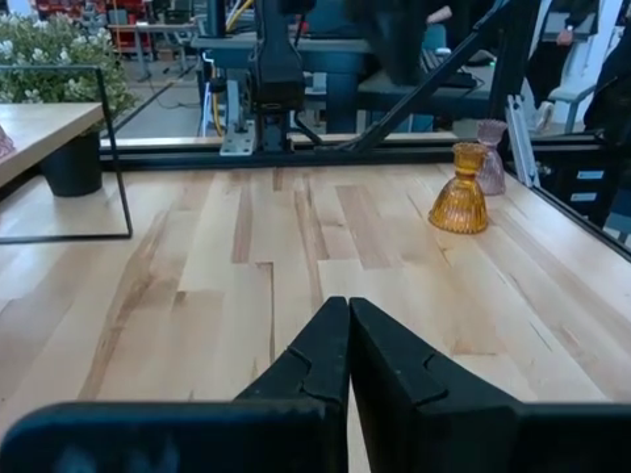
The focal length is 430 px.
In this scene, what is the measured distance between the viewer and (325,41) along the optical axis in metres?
1.02

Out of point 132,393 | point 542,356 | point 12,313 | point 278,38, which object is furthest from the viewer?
point 278,38

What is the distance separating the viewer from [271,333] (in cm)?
34.0

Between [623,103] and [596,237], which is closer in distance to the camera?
[596,237]

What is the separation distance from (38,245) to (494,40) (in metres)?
0.66

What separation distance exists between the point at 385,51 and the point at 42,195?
49.6 cm

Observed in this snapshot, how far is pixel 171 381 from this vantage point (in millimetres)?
295

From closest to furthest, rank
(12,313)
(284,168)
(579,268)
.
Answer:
(12,313), (579,268), (284,168)

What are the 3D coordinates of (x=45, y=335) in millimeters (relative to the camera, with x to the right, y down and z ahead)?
(-216, 79, 334)

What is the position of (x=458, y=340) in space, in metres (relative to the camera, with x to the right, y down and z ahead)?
(0.112, 0.082, 0.335)

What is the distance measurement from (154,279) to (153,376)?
12.6 cm

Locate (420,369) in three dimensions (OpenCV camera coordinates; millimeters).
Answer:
(17, 21, 68)

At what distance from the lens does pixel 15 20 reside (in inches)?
18.59

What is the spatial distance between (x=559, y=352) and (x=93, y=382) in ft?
1.12

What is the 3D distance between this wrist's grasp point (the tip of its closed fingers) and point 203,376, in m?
0.22

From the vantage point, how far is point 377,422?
77 mm

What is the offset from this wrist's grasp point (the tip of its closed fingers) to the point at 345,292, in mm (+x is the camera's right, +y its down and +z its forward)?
(18, 31, 280)

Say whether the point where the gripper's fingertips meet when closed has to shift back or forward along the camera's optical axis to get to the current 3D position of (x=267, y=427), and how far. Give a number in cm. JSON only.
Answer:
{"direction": "back", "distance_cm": 7.4}

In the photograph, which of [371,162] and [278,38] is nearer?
[278,38]

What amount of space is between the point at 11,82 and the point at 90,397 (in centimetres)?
37.6

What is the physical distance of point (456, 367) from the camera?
0.07m

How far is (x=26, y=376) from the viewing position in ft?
0.97

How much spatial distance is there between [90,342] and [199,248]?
15.2cm

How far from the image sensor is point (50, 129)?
0.32 meters

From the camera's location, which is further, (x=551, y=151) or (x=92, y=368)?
(x=551, y=151)

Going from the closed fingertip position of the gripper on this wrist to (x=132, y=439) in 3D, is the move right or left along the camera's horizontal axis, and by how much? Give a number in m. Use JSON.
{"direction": "left", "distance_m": 0.024}

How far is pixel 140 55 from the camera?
4.39 m
